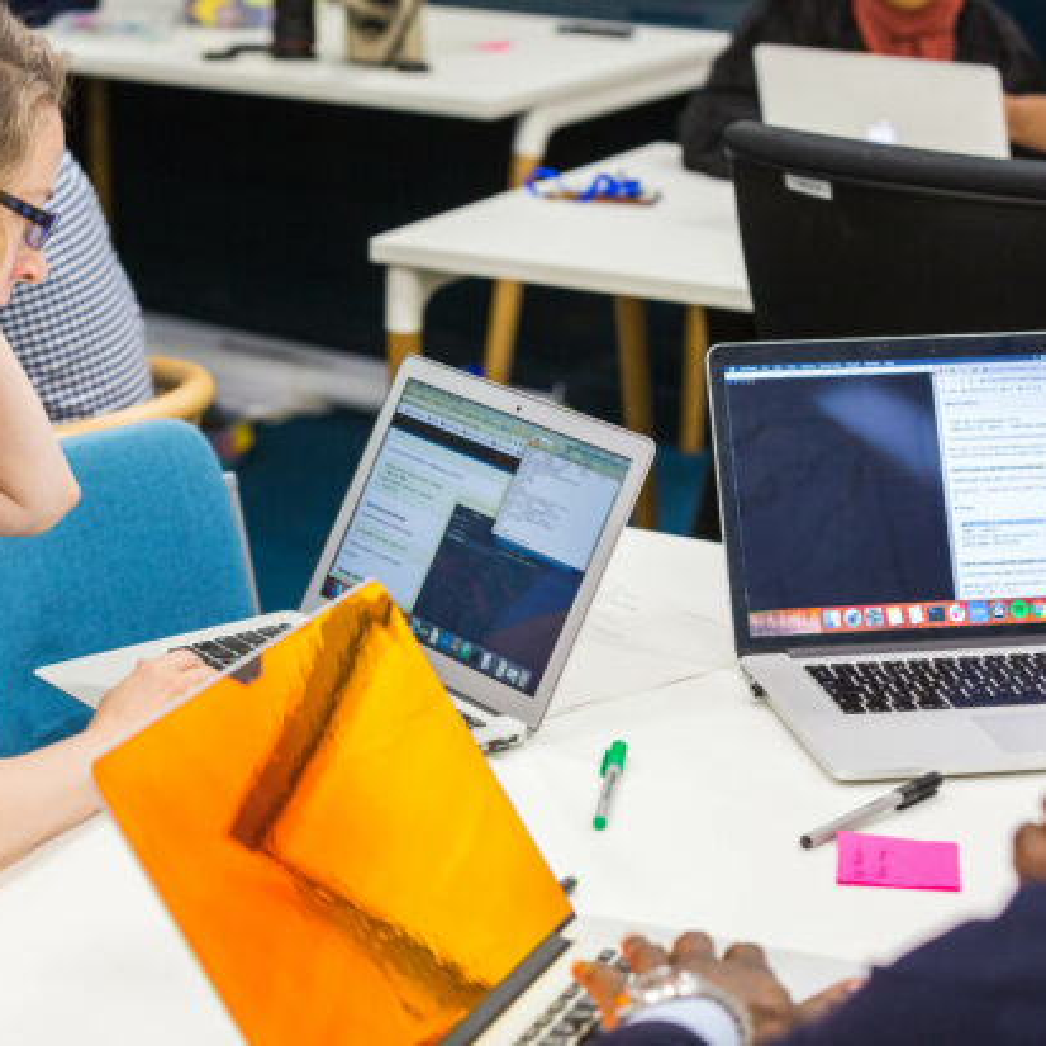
Is the width of the black ballpoint pen at pixel (x=875, y=809) above 0.07 feet? Answer yes or no.
No
What's the depth of the pink sticky note at pixel (x=895, y=862) in this frame? Reply in plain English.
The estimated depth of the pink sticky note at pixel (x=895, y=862) from the camera is 6.0 feet.
What is the Euclidean distance between the pink sticky note at pixel (x=895, y=862) and the laptop keyboard at pixel (x=963, y=682)? Reply in plain English.
The distance of the pink sticky note at pixel (x=895, y=862) from the laptop keyboard at pixel (x=963, y=682) is about 0.7 feet.
